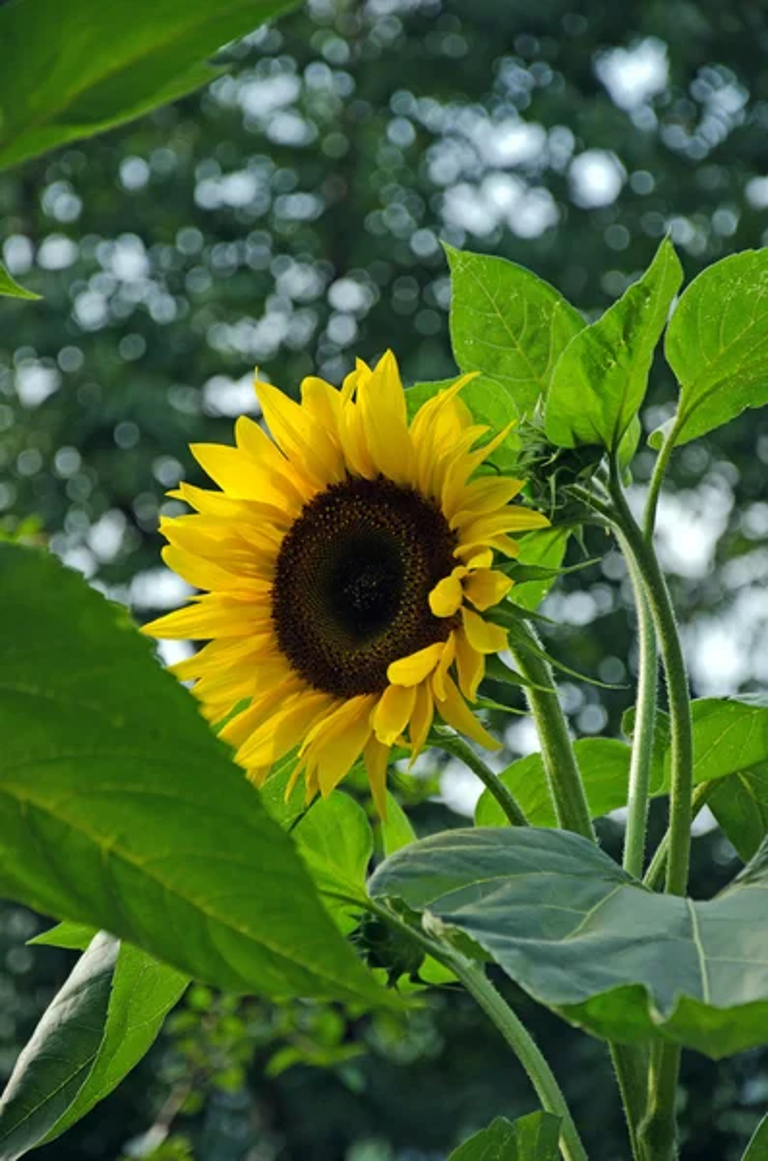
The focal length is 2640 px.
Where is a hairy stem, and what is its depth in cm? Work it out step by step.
Pixel: (676, 693)
Opposite edges: (618, 484), (683, 891)
Size in the image = √((683 − 618)² + (891 − 484)²) = 412 px
Physical size ≈ 16.1 cm
Depth = focal length × physical size / size in the image = 2640 × 16.1 / 412 = 103.2 cm
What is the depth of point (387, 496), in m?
1.181
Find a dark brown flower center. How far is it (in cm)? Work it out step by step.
Pixel: (360, 583)
Opposite edges: (322, 689), (397, 486)
Size in the image = √((397 − 322)² + (689 − 486)²) = 216 px
Physical size ≈ 9.7 cm
Depth = focal length × physical size / size in the image = 2640 × 9.7 / 216 = 118.6 cm
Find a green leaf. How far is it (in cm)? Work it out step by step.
Pixel: (612, 362)
Opposite edges: (565, 446), (674, 248)
Size in the image = √((674 − 565)² + (446 − 248)²) = 226 px
Physical size ≈ 9.1 cm
Depth = focal length × physical size / size in the image = 2640 × 9.1 / 226 = 106.3 cm
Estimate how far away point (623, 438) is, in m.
1.093
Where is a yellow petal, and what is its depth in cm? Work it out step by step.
Pixel: (387, 420)
Opposite edges: (382, 357), (395, 482)
Size in the image = √((395 − 382)² + (482 − 357)²) = 126 px
Physical size ≈ 5.4 cm
Depth = focal length × physical size / size in the image = 2640 × 5.4 / 126 = 113.1 cm
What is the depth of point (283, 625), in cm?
117.8
